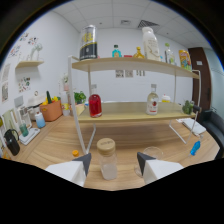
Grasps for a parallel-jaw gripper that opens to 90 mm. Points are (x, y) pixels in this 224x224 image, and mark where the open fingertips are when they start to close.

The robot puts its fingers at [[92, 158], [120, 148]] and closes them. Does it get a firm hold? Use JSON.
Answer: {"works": true}

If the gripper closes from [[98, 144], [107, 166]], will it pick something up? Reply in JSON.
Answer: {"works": true}

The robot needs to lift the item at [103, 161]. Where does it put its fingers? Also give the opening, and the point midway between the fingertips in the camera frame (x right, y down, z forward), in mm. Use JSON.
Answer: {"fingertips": [[93, 155], [120, 152]], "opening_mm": 59, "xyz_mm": [-11, 92, 179]}

